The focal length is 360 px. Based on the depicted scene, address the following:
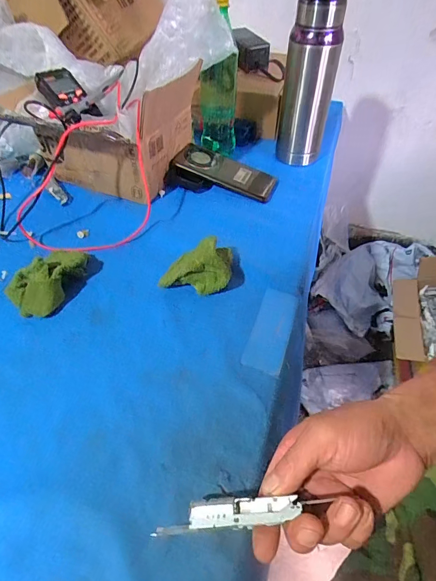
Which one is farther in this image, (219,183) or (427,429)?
(219,183)

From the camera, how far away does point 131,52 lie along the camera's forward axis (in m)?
0.668

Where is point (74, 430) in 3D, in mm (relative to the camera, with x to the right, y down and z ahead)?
(-132, 128, 335)

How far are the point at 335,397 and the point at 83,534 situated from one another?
828 mm

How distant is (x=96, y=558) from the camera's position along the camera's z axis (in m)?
0.270

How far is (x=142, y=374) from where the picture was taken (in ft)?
1.237

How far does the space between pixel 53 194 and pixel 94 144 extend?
0.109 metres

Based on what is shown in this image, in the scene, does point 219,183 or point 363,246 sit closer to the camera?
point 219,183

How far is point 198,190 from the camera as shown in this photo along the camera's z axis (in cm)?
57.9

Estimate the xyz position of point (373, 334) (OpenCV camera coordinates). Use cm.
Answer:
(43.7, 12.3, 102.4)

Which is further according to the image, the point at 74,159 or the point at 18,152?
the point at 18,152

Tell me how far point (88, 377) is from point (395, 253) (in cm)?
93.5

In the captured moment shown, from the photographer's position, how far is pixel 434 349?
922mm

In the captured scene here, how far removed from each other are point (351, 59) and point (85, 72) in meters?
0.543

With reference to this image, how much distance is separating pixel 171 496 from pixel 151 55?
1.835ft

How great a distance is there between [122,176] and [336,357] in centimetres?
81.0

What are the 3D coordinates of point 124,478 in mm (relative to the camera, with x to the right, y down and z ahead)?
(-79, 159, 308)

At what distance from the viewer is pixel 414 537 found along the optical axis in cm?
31.0

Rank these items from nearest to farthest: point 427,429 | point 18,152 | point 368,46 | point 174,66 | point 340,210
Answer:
point 427,429, point 174,66, point 18,152, point 368,46, point 340,210

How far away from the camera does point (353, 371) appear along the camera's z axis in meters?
1.041

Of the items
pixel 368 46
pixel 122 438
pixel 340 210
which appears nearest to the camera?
pixel 122 438

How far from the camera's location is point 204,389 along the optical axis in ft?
1.195

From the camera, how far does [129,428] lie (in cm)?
33.7
